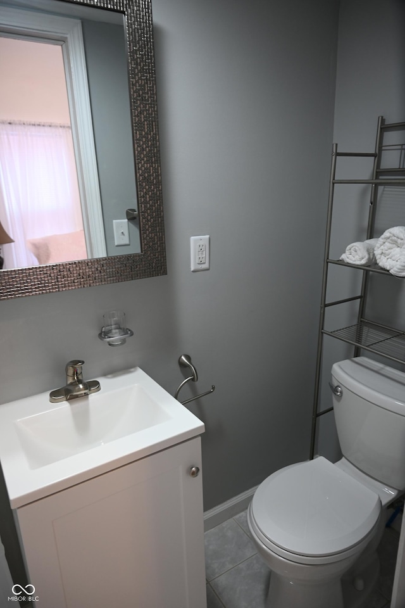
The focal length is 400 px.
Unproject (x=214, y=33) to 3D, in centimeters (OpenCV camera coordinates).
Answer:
(4, -91, 134)

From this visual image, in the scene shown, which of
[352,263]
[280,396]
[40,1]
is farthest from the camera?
[280,396]

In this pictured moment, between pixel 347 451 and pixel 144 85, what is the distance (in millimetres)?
1483

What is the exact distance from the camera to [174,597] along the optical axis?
1.17 meters

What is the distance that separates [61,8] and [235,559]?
2.00 metres

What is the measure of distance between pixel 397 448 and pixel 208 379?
723mm

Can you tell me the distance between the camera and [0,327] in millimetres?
1153

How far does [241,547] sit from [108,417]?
3.12 ft

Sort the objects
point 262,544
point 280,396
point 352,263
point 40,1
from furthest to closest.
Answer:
point 280,396, point 352,263, point 262,544, point 40,1

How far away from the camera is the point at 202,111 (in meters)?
1.37

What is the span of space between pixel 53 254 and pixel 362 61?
140 centimetres

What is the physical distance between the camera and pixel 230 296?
5.24ft

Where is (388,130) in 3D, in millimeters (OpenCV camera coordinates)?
(716, -667, 1531)

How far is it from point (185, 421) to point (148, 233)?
1.93 feet

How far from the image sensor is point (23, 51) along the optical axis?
1.03 m

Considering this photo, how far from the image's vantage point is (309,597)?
1312 millimetres

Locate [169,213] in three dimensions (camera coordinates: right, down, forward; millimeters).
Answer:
(-112, -312, 1369)

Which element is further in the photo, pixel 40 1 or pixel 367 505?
pixel 367 505

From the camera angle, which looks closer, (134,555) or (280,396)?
(134,555)

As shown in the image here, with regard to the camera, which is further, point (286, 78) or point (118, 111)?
point (286, 78)

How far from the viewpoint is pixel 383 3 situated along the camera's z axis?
146 centimetres

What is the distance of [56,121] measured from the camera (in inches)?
43.1

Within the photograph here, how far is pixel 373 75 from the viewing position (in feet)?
5.05
